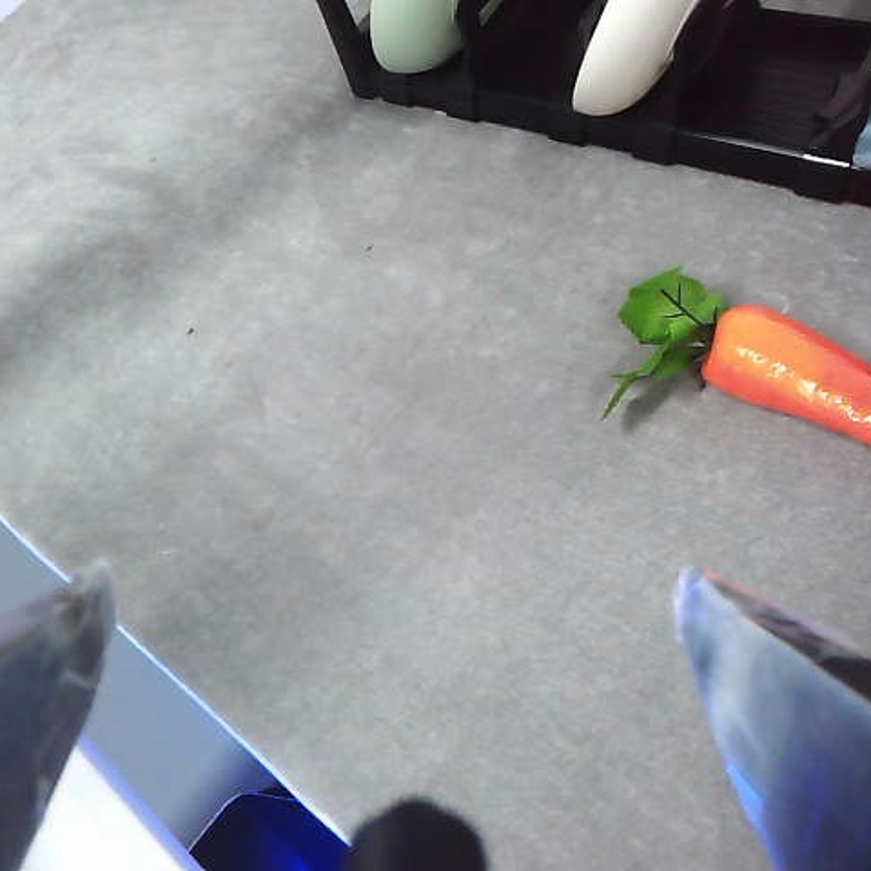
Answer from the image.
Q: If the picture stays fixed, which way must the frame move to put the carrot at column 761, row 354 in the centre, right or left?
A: right
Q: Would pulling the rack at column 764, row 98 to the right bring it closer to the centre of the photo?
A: no
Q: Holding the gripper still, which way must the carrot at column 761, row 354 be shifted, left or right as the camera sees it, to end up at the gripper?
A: left
